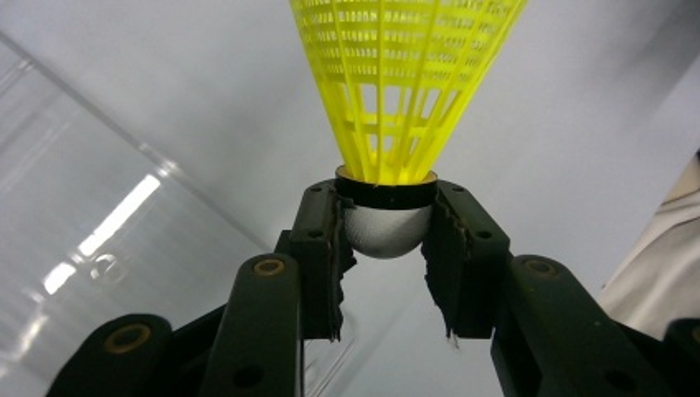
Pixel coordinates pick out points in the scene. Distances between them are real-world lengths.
distance from point (600, 118) to point (600, 23) is roughly 7.4 centimeters
Of point (231, 265) and point (600, 23), the more distant from the viewpoint is point (600, 23).
The distance from point (60, 25) to point (231, 196) is 14.8 centimeters.
